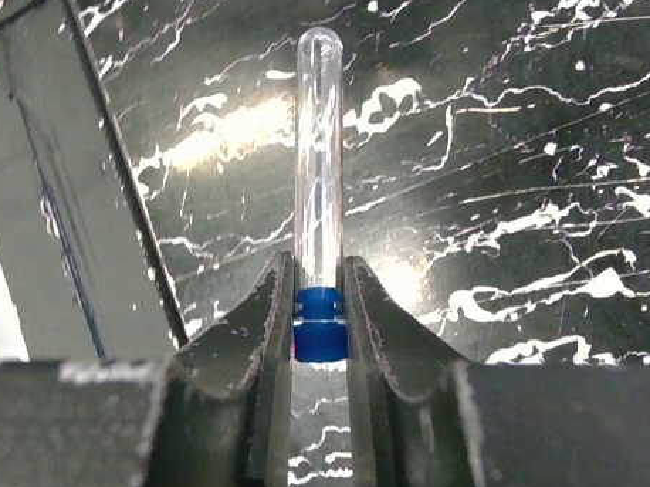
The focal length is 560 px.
Need the blue-capped tube located at (x=318, y=332)'s length.
=> approx. 8.2 cm
How wide do my fingers need to spread to hold the blue-capped tube located at (x=318, y=332)?
=> approx. 1.1 cm
Could you estimate how far the blue-capped tube located at (x=318, y=332) is from the camera?
=> approx. 12.5 cm
